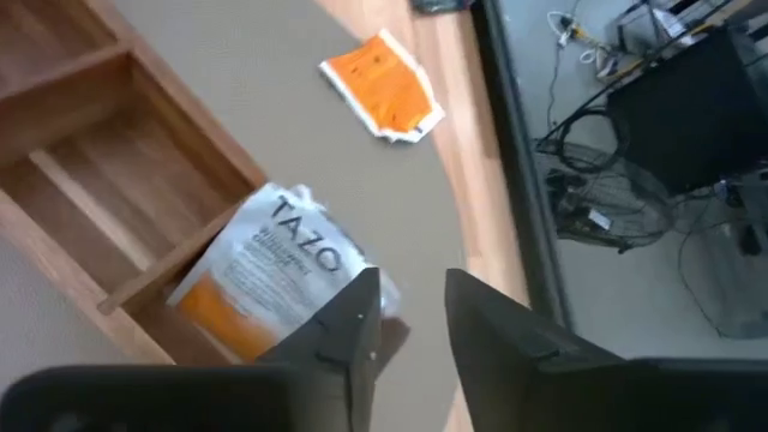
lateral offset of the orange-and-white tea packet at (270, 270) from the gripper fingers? Left: 2.1 in.
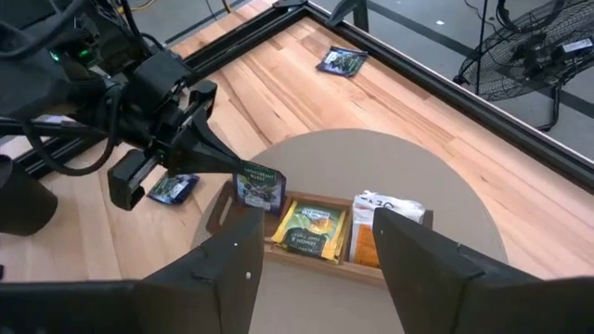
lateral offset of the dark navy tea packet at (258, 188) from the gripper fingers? Left: 2.1 in.
